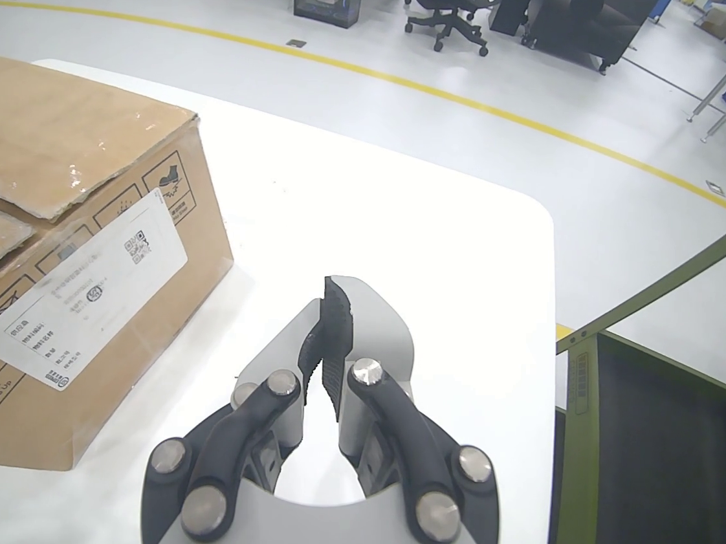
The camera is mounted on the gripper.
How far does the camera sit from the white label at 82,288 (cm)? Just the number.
18.2
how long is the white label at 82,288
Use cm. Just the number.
12.7
